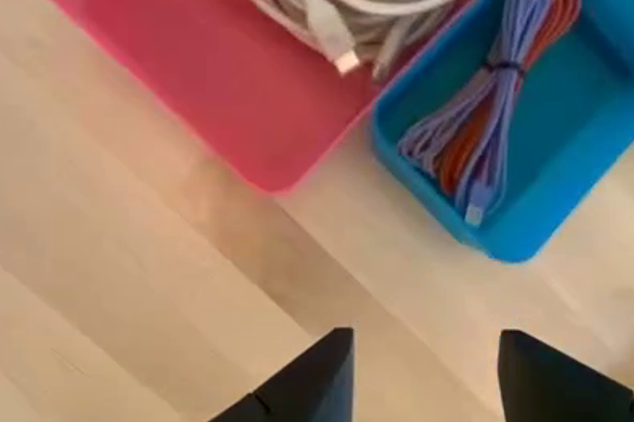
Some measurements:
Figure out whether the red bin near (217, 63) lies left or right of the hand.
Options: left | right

left

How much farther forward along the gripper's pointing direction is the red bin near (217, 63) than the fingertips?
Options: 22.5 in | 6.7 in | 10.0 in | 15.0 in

10.0 in

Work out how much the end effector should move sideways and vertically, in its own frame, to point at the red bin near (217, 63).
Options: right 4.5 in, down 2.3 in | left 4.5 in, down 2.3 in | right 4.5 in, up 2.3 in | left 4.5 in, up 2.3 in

left 4.5 in, up 2.3 in

